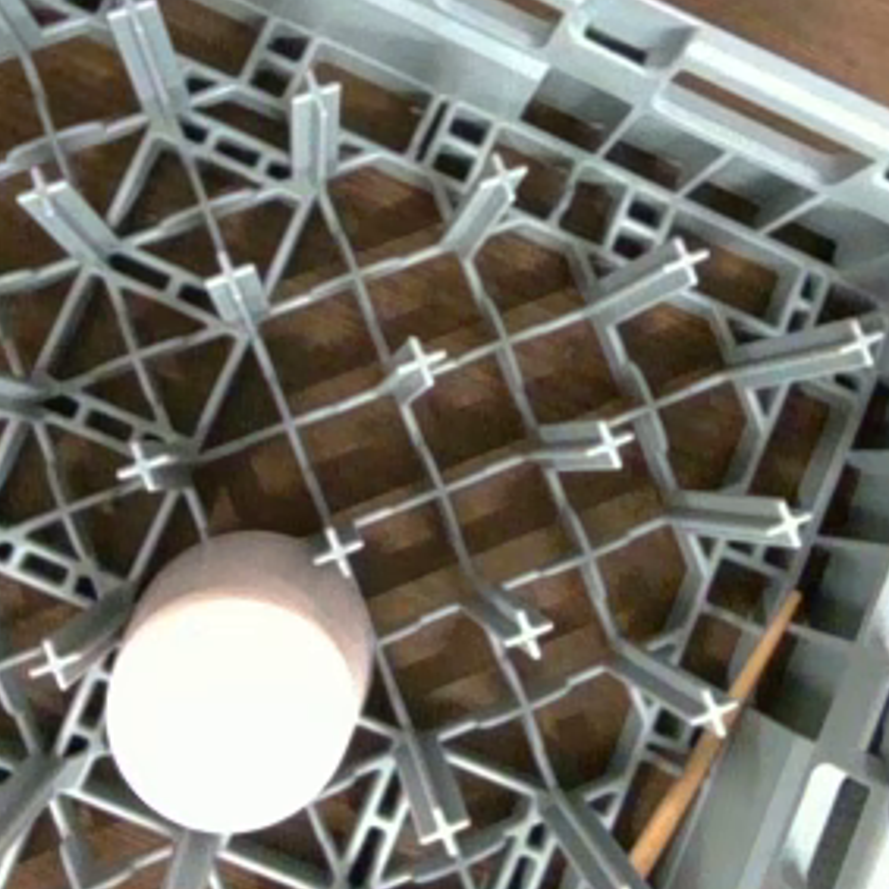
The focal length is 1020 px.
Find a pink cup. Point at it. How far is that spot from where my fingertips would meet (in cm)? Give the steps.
Where the fingertips would meet: pixel (401, 771), depth ≈ 9.5 cm
Pink cup: pixel (240, 676), depth ≈ 23.8 cm
Forward = object depth - fingertip depth = 23.8 - 9.5 = 14.3 cm
Right of the fingertips ≈ -3.9 cm
Down from the fingertips ≈ 2.9 cm
Distance = √(forward² + right² + down²) = √(14.3² + (-3.9)² + 2.9²) = 15.1 cm
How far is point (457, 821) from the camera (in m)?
0.31
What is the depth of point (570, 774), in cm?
34.4
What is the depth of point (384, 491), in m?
0.35
